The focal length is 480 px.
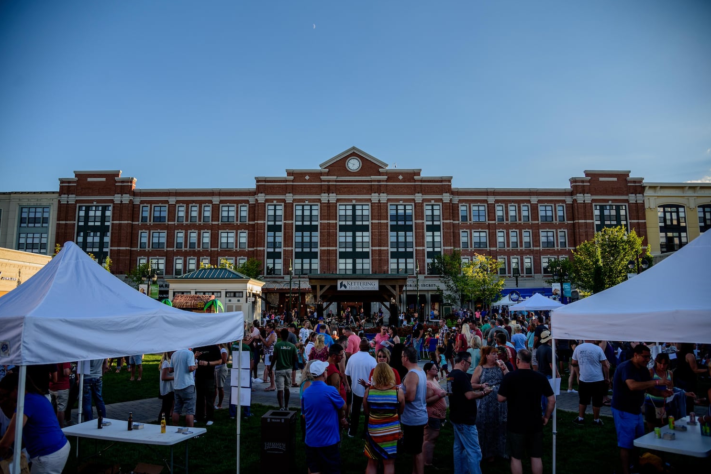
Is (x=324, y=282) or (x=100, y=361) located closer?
(x=100, y=361)

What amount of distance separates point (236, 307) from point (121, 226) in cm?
3194

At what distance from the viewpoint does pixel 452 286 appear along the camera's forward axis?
5448cm

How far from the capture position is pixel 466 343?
1499 cm

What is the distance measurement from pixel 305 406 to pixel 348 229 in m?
52.6

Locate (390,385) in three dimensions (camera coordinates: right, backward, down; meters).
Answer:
(0.46, -6.37, 1.97)

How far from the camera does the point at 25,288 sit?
696 cm

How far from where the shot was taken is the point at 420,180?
5914cm

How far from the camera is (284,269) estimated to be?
57.4 metres

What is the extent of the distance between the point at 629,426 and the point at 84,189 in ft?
214

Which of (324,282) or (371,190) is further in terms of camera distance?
(371,190)

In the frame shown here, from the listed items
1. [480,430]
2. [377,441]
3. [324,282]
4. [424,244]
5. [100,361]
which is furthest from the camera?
[424,244]

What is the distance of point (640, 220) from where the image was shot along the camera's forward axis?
60.3 metres

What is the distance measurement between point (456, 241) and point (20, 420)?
185ft

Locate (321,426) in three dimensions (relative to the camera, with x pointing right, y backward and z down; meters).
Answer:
(-0.43, -6.18, 2.44)

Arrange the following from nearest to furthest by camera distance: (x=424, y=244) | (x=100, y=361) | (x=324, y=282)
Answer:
1. (x=100, y=361)
2. (x=324, y=282)
3. (x=424, y=244)

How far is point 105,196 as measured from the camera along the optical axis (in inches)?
2344

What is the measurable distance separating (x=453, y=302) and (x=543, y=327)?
3931cm

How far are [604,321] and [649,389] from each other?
1.61 metres

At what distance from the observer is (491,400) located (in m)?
8.25

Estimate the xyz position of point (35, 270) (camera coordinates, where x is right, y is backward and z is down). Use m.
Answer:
(-24.09, -36.27, 2.54)

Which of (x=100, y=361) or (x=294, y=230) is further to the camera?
(x=294, y=230)

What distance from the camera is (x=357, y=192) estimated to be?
59.4 metres
